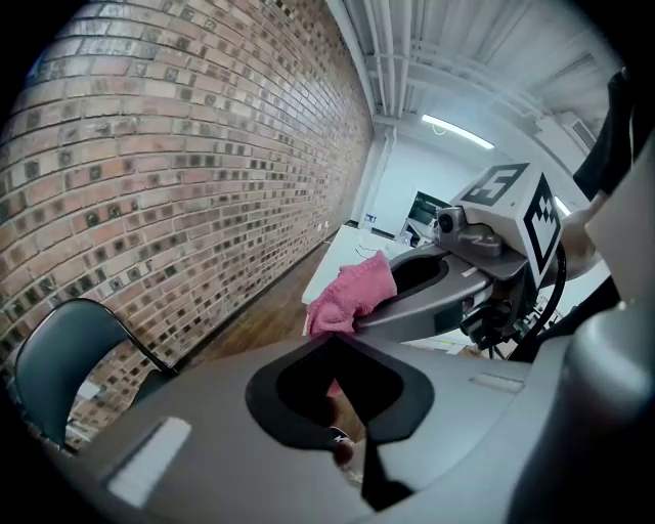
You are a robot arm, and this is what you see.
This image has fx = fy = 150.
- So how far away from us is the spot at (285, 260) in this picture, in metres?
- 1.527 metres
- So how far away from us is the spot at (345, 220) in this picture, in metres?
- 3.573 metres
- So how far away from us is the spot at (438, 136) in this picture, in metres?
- 2.192 metres
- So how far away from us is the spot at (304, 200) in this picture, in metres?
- 1.420 metres
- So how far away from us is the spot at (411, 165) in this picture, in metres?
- 3.026 metres
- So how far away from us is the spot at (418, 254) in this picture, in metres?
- 0.148 metres
